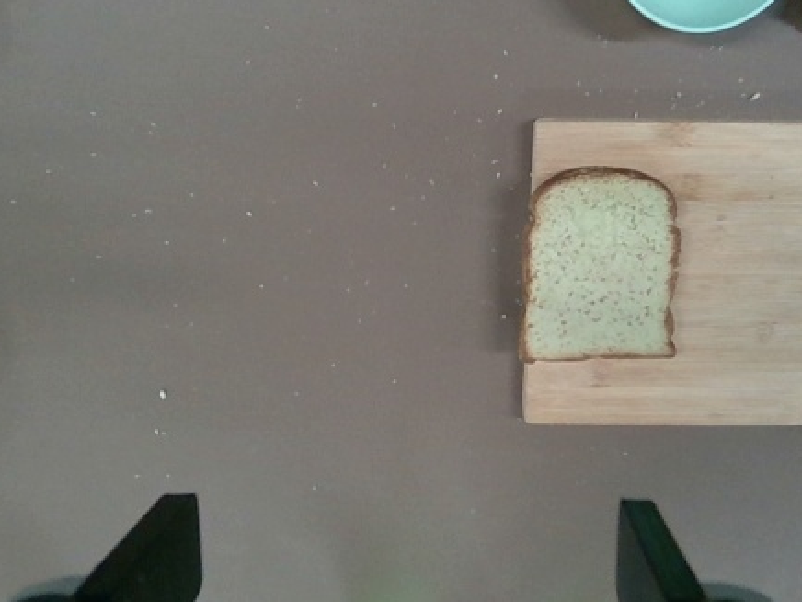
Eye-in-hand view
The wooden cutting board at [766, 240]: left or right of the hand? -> right
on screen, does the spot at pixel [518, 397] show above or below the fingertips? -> above
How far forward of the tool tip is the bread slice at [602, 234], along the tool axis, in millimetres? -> 333 mm
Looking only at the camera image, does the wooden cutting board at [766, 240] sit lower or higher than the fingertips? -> higher
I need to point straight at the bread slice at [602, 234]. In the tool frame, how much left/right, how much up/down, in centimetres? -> 11.0 cm to the right / 3.7 cm up
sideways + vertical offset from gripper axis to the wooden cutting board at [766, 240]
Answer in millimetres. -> 231 mm to the right / 32 mm up
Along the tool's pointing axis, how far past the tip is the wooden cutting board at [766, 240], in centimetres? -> 34.8 cm
